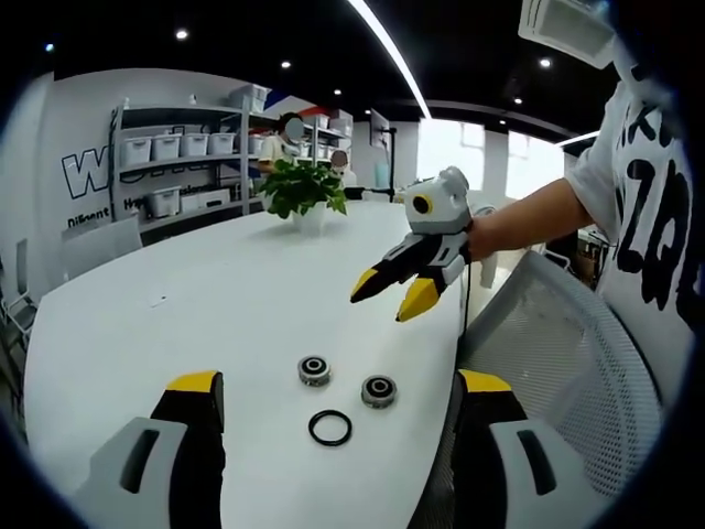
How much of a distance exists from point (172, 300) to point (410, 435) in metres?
0.522

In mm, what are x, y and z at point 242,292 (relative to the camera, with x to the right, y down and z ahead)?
(-229, 52, 475)

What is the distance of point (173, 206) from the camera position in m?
1.750

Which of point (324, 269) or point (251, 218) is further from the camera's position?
point (251, 218)

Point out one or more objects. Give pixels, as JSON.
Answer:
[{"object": "ring", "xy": [328, 427]}]

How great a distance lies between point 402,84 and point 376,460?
511.3 cm

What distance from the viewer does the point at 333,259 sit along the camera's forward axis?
0.669m

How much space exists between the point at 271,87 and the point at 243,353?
13.052ft

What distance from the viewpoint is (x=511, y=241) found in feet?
0.894

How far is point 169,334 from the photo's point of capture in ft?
1.036

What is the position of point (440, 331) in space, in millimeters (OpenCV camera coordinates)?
(161, 109, 374)

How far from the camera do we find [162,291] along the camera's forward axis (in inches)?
17.49

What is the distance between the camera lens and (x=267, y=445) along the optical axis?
181 mm

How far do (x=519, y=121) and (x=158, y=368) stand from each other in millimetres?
6291

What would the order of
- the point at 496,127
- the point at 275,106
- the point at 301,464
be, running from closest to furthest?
the point at 301,464, the point at 275,106, the point at 496,127

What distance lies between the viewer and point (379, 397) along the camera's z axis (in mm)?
236

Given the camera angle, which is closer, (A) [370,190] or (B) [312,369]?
(B) [312,369]

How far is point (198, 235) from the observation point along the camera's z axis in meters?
0.914
